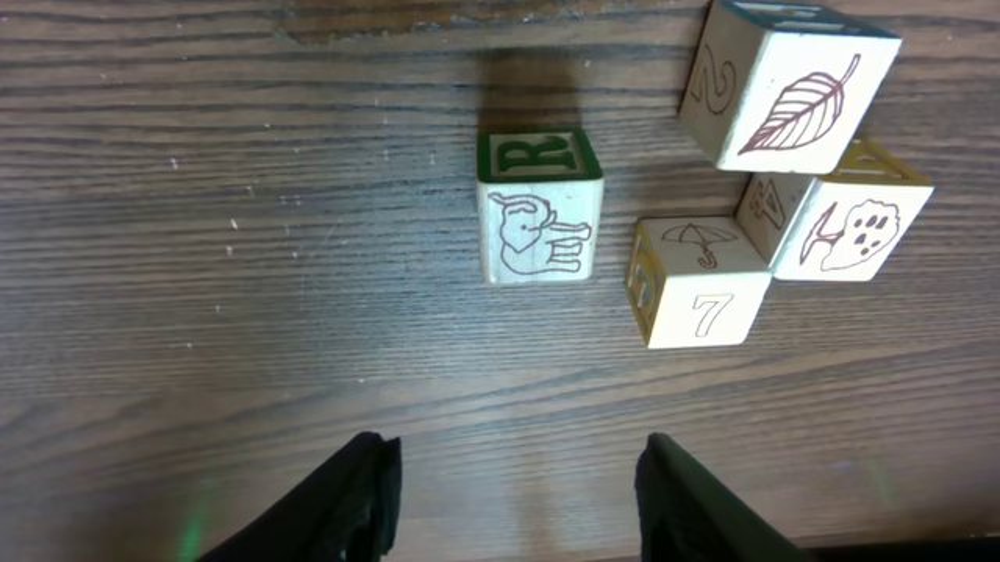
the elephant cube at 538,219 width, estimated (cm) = 2.9
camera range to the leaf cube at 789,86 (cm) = 10.4
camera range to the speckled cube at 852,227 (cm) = 12.9
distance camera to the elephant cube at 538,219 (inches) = 4.8
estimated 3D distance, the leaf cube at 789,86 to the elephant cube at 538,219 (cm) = 6.0
